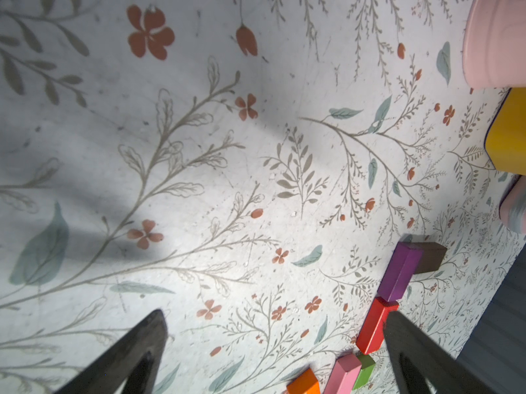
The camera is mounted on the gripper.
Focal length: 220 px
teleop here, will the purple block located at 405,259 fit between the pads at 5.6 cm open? yes
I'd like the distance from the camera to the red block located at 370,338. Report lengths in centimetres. 24.0 cm
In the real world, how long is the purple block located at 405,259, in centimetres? 5.9 cm
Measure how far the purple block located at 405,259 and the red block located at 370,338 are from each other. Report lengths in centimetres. 9.2 cm
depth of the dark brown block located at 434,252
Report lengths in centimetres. 24.6 cm
